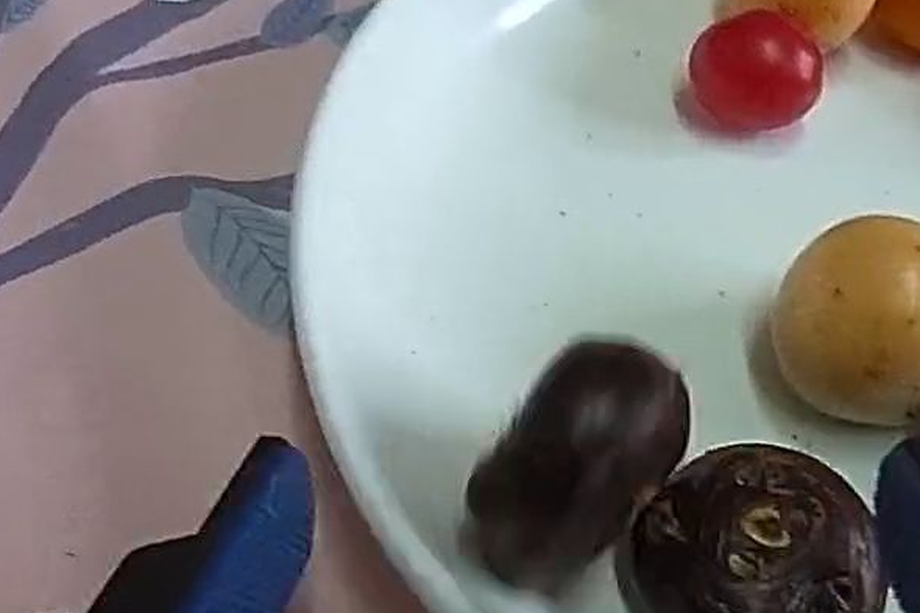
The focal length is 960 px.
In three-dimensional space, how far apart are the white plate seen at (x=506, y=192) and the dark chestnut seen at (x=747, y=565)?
About 0.099 m, straight-line.
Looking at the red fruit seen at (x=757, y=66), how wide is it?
0.032 m or so.
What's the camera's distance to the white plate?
Around 0.205 m.
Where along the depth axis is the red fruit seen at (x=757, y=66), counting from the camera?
About 0.216 m from the camera.
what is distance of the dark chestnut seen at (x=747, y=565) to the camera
0.136 m or so.
